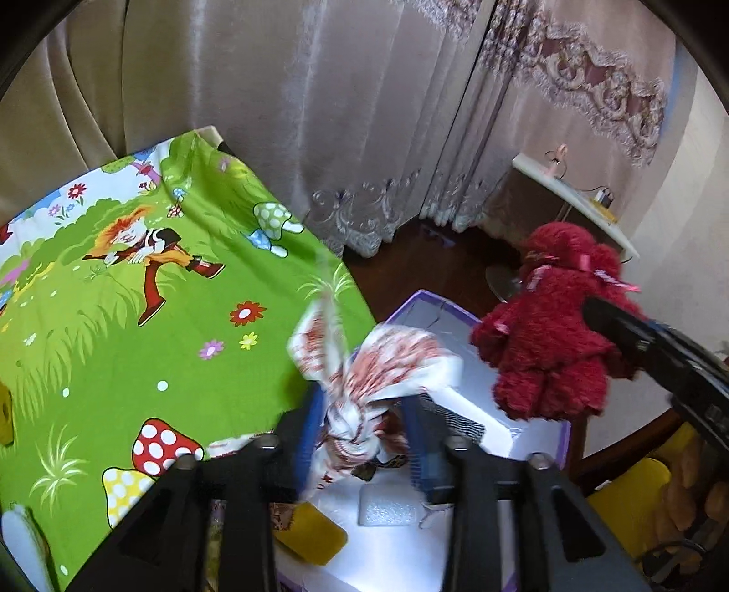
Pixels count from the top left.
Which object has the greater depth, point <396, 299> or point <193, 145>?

Between point <396, 299> and point <193, 145>, the one lying at greater depth is point <396, 299>.

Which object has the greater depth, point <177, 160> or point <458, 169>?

Between point <177, 160> and point <458, 169>, the one lying at greater depth is point <458, 169>.

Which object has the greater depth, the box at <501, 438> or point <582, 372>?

Between the box at <501, 438> and point <582, 372>, the one lying at greater depth is the box at <501, 438>.

